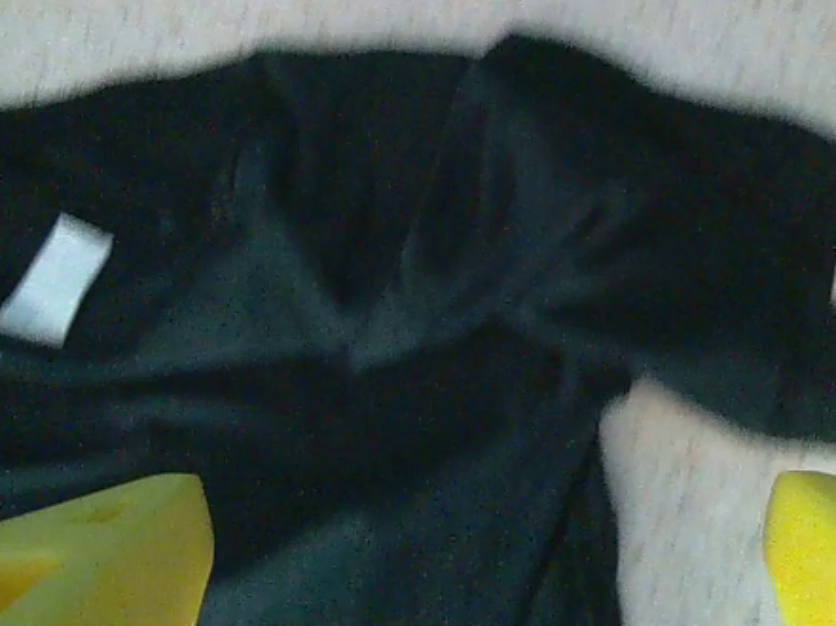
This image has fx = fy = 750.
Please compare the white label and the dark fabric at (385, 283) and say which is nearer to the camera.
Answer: the dark fabric
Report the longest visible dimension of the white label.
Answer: 0.053 m
